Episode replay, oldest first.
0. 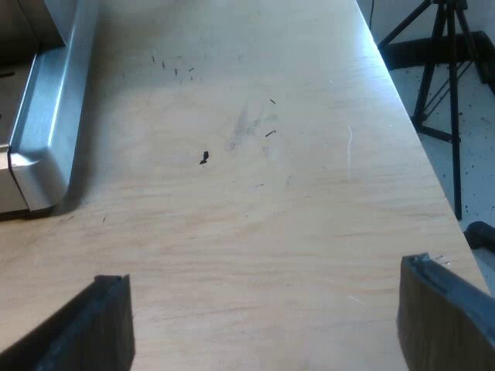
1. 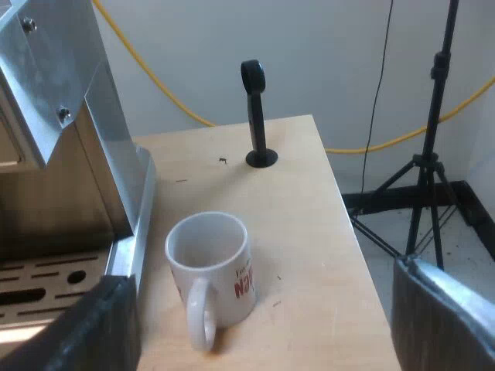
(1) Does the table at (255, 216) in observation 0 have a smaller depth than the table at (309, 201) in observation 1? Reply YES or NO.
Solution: YES
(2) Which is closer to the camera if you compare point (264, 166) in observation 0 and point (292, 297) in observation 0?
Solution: point (292, 297) in observation 0
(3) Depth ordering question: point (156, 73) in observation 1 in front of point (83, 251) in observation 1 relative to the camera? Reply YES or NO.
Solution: NO
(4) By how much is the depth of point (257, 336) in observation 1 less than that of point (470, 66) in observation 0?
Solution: 1047 mm
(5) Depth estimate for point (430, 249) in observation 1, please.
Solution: approx. 1519 mm
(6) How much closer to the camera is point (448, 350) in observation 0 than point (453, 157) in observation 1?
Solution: 1484 mm
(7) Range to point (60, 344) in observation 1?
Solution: approx. 78 mm
